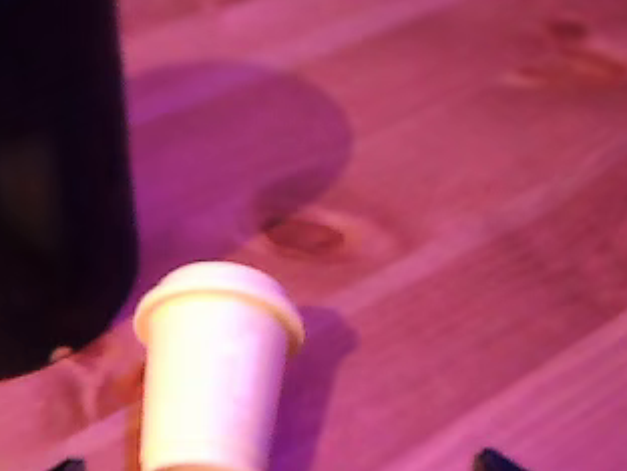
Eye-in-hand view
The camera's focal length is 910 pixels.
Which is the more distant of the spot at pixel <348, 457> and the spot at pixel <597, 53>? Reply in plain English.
I think the spot at pixel <597, 53>.
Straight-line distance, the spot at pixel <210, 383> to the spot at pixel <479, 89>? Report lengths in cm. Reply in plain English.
Roughly 17.1 cm in a straight line.
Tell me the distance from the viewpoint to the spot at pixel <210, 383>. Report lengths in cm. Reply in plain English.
17.5 cm.
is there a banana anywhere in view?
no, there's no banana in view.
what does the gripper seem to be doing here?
it looks like it's moving in on the small pale cup-shaped object, maybe to pick it up.
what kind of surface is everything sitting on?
a wooden surface with visible knots
